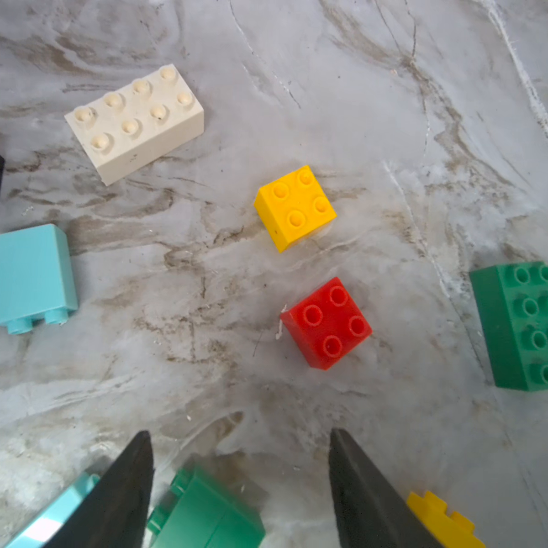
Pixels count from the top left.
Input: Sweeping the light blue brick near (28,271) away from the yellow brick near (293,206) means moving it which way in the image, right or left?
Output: Left
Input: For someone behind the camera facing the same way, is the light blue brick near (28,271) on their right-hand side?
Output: No
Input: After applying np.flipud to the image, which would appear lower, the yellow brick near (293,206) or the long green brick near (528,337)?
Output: The yellow brick
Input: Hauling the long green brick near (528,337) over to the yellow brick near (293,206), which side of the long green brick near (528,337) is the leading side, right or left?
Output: Left
